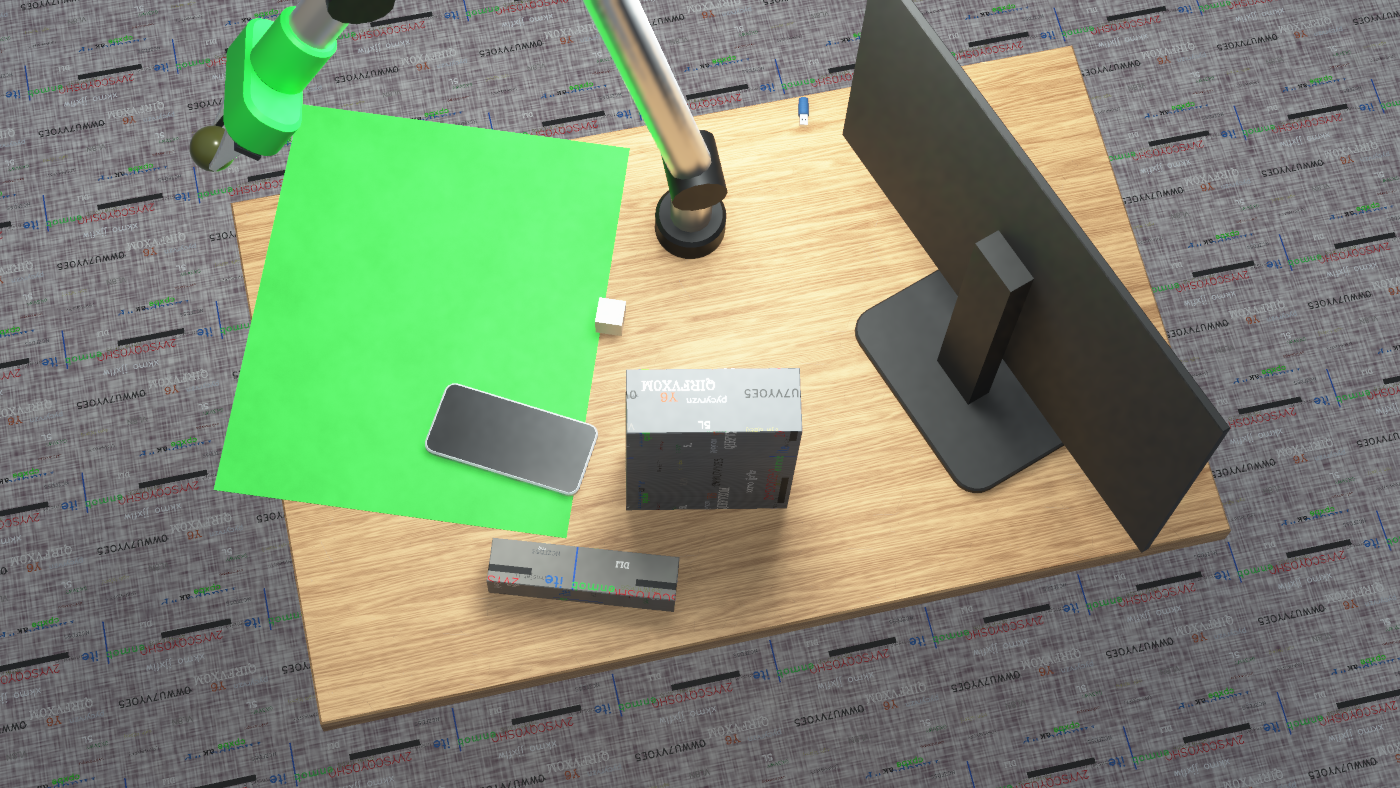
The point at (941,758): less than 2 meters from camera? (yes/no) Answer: No.
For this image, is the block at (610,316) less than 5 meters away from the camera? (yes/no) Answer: Yes.
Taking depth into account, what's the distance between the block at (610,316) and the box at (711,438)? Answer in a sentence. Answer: The distance separating the block at (610,316) and the box at (711,438) is roughly 0.27 meters.
